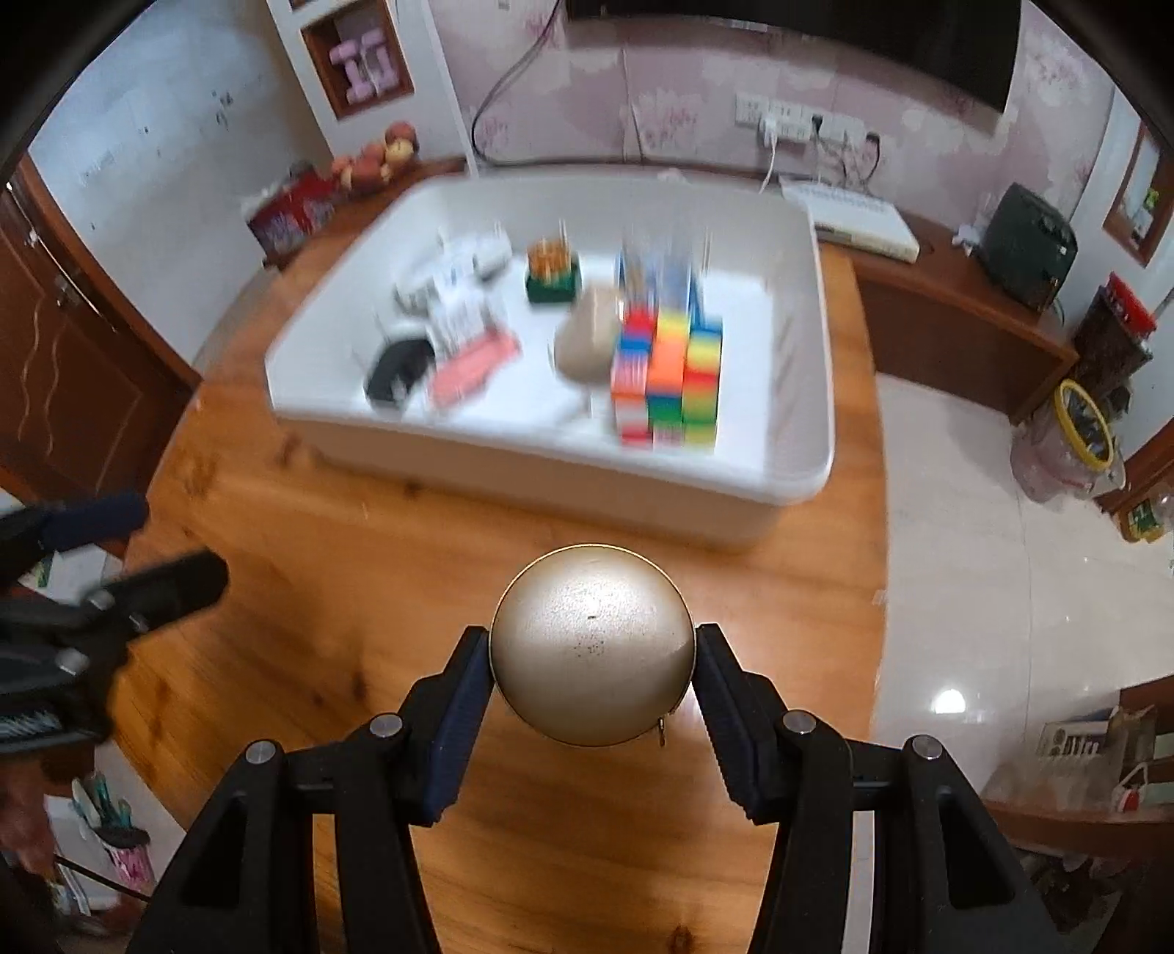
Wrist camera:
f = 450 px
> I need to know whether the round pale lid is narrow enough for fingers that open to 2 cm. Is it? Return a boolean.
False
> How does the colour cube near (666, 369) compare with the round pale lid in distance from the camera? Answer farther or closer.
Farther.
> To get the round pale lid to the colour cube near (666, 369), which way does it have to go in the frame: down or up?
Up.
